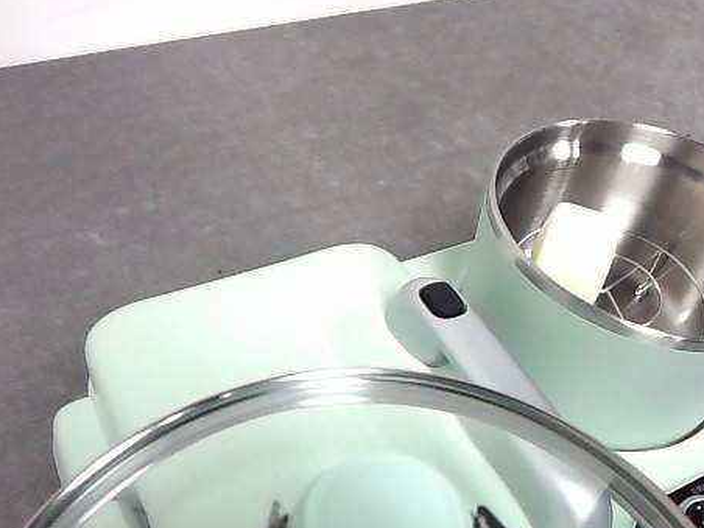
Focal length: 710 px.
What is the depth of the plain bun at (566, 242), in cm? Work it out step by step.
Actual size ≈ 3.9 cm
Edge pixels: (542, 231), (611, 265)
Size in the image = √((611 - 542)² + (265 - 231)²) = 77 px
Distance from the camera = focal length · actual size / size in the image = 710 · 3.9 / 77 = 36.0 cm
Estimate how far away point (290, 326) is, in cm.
33.9
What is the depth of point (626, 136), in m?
0.386
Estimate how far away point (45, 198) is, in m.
0.498
